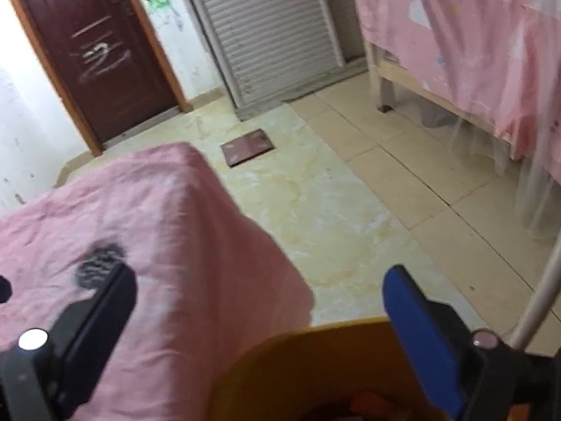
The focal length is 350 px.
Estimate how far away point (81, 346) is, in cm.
6.9
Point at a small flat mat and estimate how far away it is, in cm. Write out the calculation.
Pixel: (248, 148)
Endpoints: (224, 157), (269, 137)
Span in the image = √((269 − 224)² + (157 − 137)²) = 49 px
Actual span ≈ 26.9 cm
Depth = focal length × actual span / span in the image = 350 × 26.9 / 49 = 192.1 cm
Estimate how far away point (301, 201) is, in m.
1.395
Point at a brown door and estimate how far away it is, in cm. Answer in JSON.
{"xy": [85, 41], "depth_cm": 224.5}
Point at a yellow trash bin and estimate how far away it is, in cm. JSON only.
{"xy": [253, 394], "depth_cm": 25.7}
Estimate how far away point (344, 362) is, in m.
0.282
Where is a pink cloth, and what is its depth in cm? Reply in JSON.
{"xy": [164, 276], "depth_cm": 21.7}
